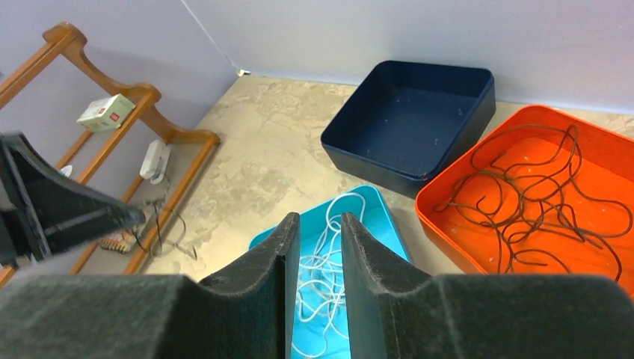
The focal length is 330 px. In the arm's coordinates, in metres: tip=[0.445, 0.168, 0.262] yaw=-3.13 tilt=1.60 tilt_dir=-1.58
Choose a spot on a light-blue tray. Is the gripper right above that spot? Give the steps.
Light-blue tray: at (379, 224)
Spot straight below the gripper: (428, 345)
Error right in the image ≈ -0.030 m
Error up in the image ≈ 0.146 m
Image right, in the arm's axes = (cos(yaw), sin(yaw)) = (cos(-3.13), sin(-3.13)) = (-1.000, -0.012)
Image up, in the arm's axes = (-sin(yaw), cos(yaw)) = (0.012, -1.000)
Move = error right * image right + error up * image up = -0.030 * (-1.000, -0.012) + 0.146 * (0.012, -1.000) = (0.032, -0.146) m
Target = tip + move = (0.445, 0.168) + (0.032, -0.146) = (0.477, 0.022) m
Distance to move = sqrt(0.032^2 + (-0.146)^2) = 0.149 m
Lined up (within 0.02 m)? 0.149 >= 0.02, so no
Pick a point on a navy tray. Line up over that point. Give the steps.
Navy tray: at (413, 119)
Spot straight below the gripper: (428, 345)
Error right in the image ≈ 0.046 m, ignoring height (the point only appears left of the landing spot because of the viewpoint)
Error up in the image ≈ 0.313 m
Image right, in the arm's axes = (cos(yaw), sin(yaw)) = (cos(-3.13), sin(-3.13)) = (-1.000, -0.012)
Image up, in the arm's axes = (-sin(yaw), cos(yaw)) = (0.012, -1.000)
Move = error right * image right + error up * image up = 0.046 * (-1.000, -0.012) + 0.313 * (0.012, -1.000) = (-0.042, -0.314) m
Target = tip + move = (0.445, 0.168) + (-0.042, -0.314) = (0.403, -0.146) m
Distance to move = sqrt((-0.042)^2 + (-0.314)^2) = 0.317 m
Lined up before the move (within 0.02 m)? 0.317 >= 0.02, so no
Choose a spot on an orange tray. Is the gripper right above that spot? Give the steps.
Orange tray: at (604, 179)
Spot straight below the gripper: (428, 345)
Error right in the image ≈ 0.212 m
Error up in the image ≈ 0.135 m
Image right, in the arm's axes = (cos(yaw), sin(yaw)) = (cos(-3.13), sin(-3.13)) = (-1.000, -0.012)
Image up, in the arm's axes = (-sin(yaw), cos(yaw)) = (0.012, -1.000)
Move = error right * image right + error up * image up = 0.212 * (-1.000, -0.012) + 0.135 * (0.012, -1.000) = (-0.210, -0.138) m
Target = tip + move = (0.445, 0.168) + (-0.210, -0.138) = (0.235, 0.030) m
Distance to move = sqrt((-0.210)^2 + (-0.138)^2) = 0.251 m
Lined up (within 0.02 m)? 0.251 >= 0.02, so no
